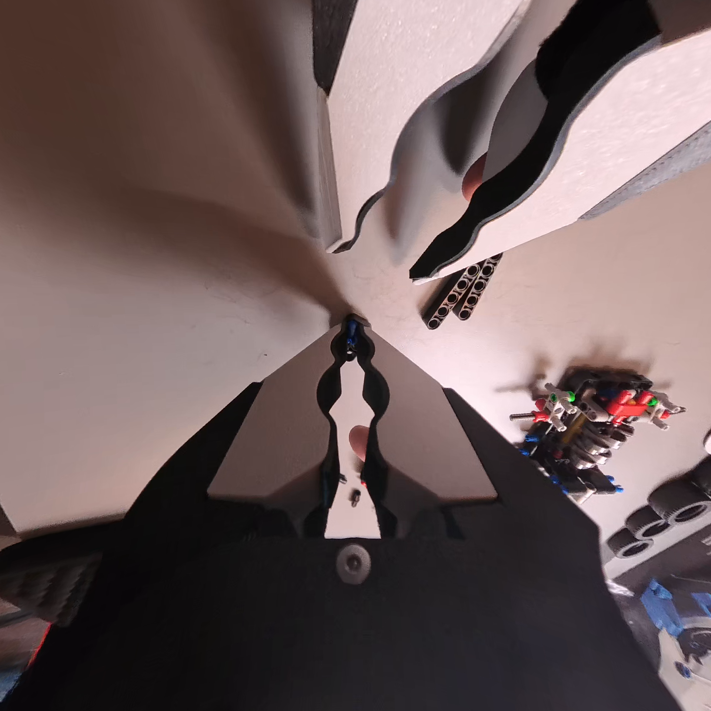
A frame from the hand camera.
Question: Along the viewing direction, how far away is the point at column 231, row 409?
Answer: 86 mm

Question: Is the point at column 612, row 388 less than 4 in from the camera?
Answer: nope

